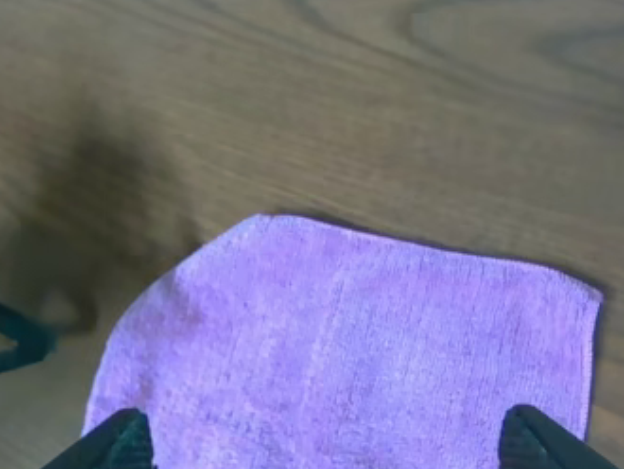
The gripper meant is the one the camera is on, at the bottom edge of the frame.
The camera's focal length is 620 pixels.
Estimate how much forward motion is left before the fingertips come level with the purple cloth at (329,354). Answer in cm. Something like 24.7 cm.
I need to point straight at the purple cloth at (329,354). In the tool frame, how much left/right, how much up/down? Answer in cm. It's 0.6 cm right and 16.1 cm down.
